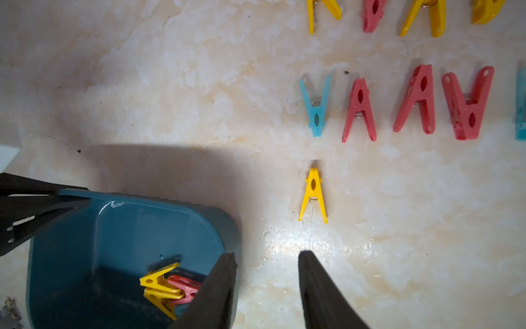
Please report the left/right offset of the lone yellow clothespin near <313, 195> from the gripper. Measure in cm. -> Roughly 5.0 cm to the right for the lone yellow clothespin near <313, 195>.
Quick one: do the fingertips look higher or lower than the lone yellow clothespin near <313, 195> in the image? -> In the image, the fingertips appear lower than the lone yellow clothespin near <313, 195>.
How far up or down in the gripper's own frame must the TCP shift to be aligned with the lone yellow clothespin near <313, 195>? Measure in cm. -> In the gripper's frame, the vertical correction needed to align with the lone yellow clothespin near <313, 195> is 2.6 cm down.
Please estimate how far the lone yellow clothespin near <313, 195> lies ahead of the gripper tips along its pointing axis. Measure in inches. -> Approximately 3.7 in.
